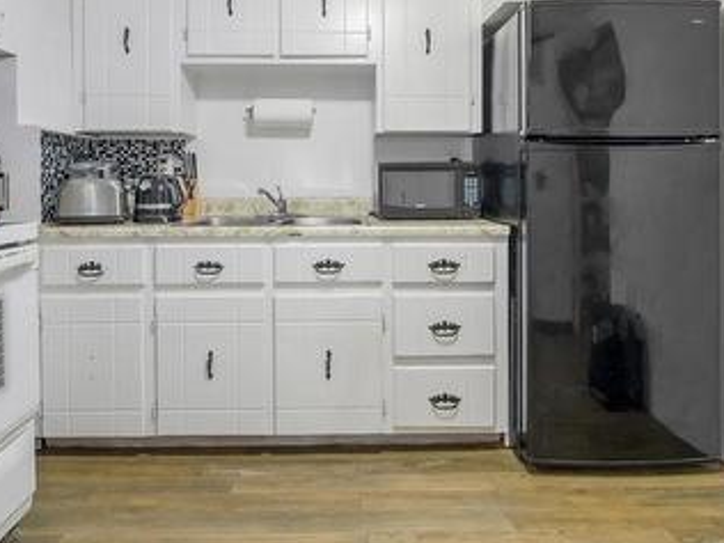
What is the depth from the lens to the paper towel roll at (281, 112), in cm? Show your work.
Edge pixels: (246, 114), (315, 114)
Physical span across the line of sight ≈ 34.8 cm
Span in the image = 315 - 246 = 69 px
Focal length ≈ 610 px
Depth = focal length · physical span / span in the image = 610 · 34.8 / 69 = 307.7 cm
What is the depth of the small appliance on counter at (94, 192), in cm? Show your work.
Edge pixels: (55, 196), (126, 196)
Physical span across the line of sight ≈ 30.7 cm
Span in the image = 126 - 55 = 71 px
Depth = focal length · physical span / span in the image = 610 · 30.7 / 71 = 263.8 cm
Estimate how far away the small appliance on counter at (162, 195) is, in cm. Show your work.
Edge pixels: (133, 198), (185, 198)
Physical span across the line of sight ≈ 23.6 cm
Span in the image = 185 - 133 = 52 px
Depth = focal length · physical span / span in the image = 610 · 23.6 / 52 = 276.8 cm
